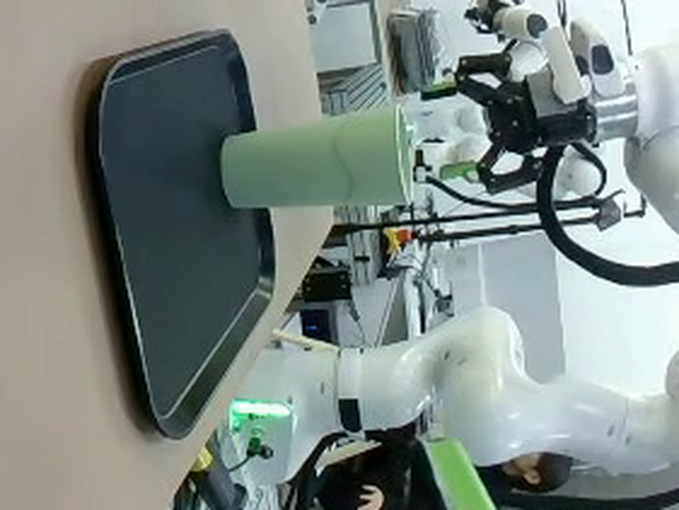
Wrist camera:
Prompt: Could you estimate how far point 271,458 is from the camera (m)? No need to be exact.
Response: Roughly 1.16 m.

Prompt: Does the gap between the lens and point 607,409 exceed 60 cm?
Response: Yes.

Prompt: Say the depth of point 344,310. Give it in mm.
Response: Roughly 2976 mm.

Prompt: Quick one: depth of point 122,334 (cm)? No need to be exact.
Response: Roughly 54 cm.

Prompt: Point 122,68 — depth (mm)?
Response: Roughly 533 mm.

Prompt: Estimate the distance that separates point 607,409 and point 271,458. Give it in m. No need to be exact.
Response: Roughly 0.44 m.

